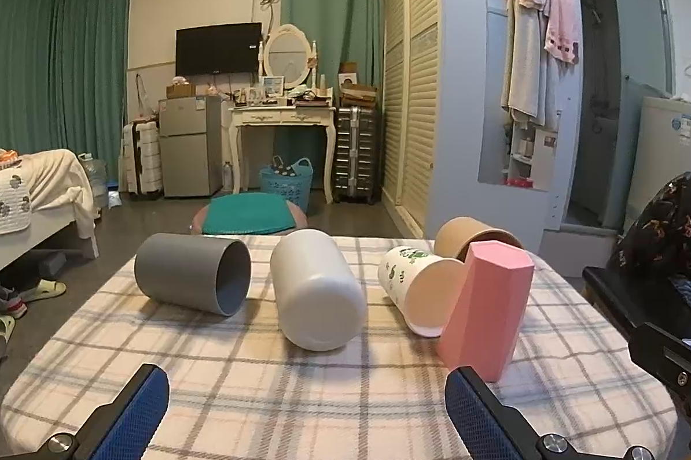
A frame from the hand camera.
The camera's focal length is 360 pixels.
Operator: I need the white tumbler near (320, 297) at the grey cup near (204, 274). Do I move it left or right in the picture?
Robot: Left
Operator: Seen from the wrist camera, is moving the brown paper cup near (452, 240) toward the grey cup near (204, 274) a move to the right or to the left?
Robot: Left
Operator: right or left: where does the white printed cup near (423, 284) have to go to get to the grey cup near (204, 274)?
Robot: Left
